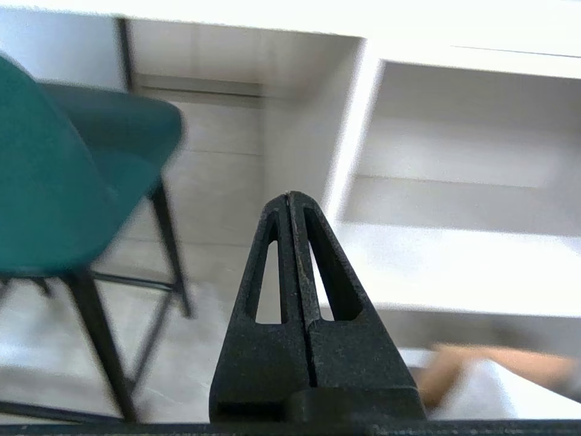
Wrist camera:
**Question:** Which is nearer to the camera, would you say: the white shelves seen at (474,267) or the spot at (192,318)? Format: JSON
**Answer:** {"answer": "white shelves seen at (474,267)"}

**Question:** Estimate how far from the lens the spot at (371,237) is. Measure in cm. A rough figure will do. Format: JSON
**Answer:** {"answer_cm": 68}

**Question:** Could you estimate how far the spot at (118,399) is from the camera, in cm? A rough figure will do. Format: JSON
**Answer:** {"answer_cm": 63}

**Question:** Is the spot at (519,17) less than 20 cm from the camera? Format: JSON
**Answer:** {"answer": false}

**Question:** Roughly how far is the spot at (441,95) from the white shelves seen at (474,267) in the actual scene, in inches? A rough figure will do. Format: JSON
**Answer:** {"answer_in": 13}

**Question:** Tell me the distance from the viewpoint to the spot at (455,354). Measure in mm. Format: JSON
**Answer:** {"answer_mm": 668}

